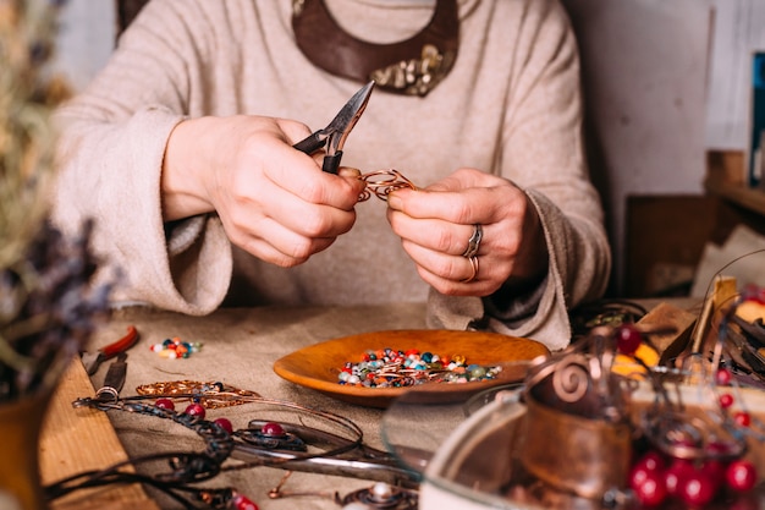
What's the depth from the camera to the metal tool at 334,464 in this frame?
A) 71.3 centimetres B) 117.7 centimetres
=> A
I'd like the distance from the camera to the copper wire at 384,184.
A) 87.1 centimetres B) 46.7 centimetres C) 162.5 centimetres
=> A
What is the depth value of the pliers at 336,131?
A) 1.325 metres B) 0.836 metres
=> B
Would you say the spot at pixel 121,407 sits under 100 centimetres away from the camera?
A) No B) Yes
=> B
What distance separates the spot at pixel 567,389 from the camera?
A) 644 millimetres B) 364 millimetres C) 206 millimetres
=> A
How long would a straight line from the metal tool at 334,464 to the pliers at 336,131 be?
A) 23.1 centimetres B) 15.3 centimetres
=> A
